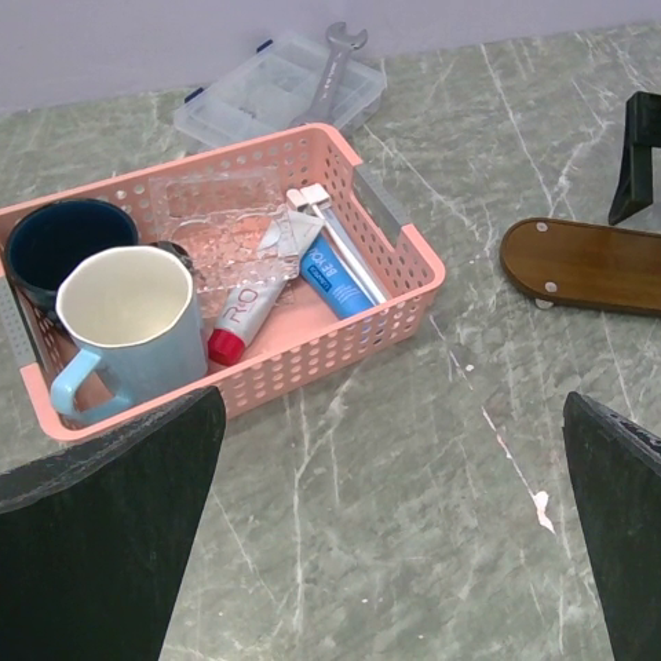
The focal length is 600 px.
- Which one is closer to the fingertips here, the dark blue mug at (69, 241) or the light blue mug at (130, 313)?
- The light blue mug
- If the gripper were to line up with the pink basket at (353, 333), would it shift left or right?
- Left
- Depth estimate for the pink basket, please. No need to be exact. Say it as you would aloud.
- Forty-six centimetres
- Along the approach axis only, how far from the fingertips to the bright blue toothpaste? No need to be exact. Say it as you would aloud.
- Twenty-nine centimetres
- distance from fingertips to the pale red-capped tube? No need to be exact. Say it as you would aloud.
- Thirty-six centimetres
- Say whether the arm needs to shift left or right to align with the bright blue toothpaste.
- Left
